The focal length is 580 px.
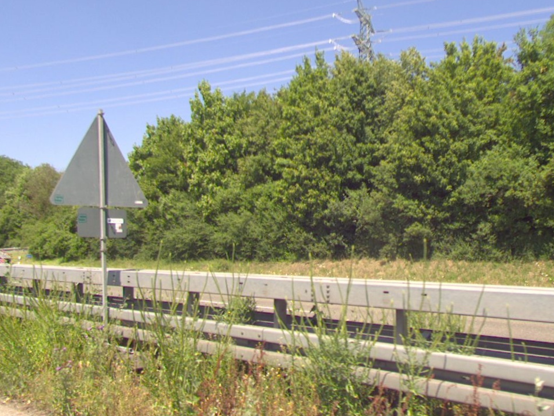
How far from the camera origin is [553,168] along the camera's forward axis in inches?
967

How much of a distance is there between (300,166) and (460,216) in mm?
10733

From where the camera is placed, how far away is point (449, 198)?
94.1 ft

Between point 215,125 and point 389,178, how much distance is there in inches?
698

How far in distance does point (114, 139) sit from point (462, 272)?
23.3 meters

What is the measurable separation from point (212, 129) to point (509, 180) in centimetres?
2531

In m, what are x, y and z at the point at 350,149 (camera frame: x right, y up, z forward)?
(4.41, 3.34, 34.16)

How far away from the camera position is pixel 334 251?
1346 inches

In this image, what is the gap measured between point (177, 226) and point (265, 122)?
10550 mm

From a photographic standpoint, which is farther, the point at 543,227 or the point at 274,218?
the point at 274,218

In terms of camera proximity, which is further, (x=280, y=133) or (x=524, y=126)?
(x=280, y=133)

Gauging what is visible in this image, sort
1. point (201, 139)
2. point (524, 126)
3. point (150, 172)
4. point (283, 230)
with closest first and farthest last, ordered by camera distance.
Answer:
point (524, 126)
point (283, 230)
point (201, 139)
point (150, 172)

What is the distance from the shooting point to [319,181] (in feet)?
113

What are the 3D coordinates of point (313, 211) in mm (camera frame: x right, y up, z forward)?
(2167, -200, 34220)

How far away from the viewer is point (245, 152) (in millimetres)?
41738

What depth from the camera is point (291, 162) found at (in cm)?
3779

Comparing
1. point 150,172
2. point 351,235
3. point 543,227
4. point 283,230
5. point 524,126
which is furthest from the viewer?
point 150,172

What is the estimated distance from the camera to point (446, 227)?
2900 cm

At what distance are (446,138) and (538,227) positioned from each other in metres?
6.28

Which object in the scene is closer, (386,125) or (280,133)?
(386,125)

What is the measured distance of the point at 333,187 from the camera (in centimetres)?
3379

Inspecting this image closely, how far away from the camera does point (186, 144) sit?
49.3m

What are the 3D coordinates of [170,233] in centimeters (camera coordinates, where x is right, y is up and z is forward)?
(-799, -190, 4403)
